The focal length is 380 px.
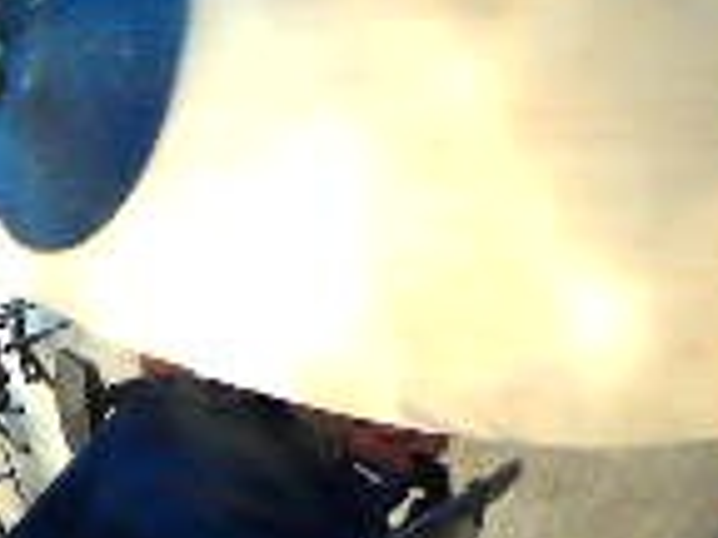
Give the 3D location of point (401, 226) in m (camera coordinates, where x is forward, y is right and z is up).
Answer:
(0.192, 0.021, 0.020)

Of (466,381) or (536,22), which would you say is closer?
(536,22)

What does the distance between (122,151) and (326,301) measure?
162 mm

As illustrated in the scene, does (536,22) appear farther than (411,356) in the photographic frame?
No

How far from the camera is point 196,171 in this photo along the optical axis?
202mm

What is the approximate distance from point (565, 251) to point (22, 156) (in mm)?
398

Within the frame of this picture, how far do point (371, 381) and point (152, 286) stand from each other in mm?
155

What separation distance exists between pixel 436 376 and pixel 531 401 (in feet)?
0.179

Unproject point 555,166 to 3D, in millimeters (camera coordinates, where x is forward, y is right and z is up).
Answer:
(169, 92, 41)

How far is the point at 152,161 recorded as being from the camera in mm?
205

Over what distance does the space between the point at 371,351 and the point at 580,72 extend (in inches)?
6.75

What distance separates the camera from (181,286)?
0.234m

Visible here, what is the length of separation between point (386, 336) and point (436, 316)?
1.12 inches

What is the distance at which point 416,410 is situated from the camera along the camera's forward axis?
22.4 centimetres

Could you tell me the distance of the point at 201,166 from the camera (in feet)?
0.656

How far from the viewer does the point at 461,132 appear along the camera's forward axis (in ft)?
0.563

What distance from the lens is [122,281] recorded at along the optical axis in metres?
0.246

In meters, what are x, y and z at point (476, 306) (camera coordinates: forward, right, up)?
(0.197, 0.058, -0.020)

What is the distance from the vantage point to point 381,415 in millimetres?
230

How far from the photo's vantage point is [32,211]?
0.250 meters
